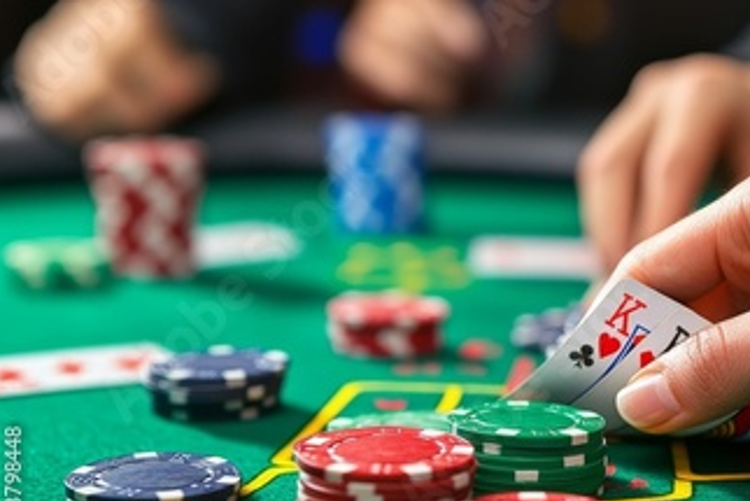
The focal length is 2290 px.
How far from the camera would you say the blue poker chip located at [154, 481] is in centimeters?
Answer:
50.3 cm
